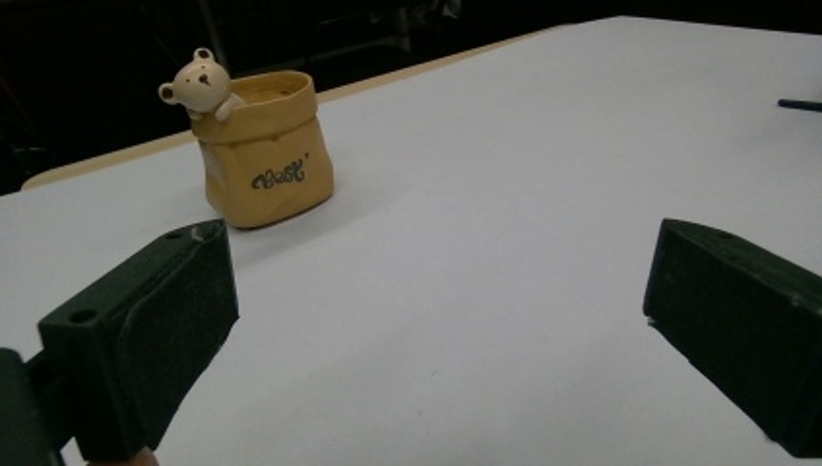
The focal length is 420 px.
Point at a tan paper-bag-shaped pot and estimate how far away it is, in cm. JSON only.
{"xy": [262, 150], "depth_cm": 24.3}
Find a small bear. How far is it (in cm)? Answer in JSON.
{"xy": [200, 82], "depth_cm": 21.2}
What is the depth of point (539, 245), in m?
0.232
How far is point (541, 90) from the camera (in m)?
0.423
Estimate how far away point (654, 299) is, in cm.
9.0
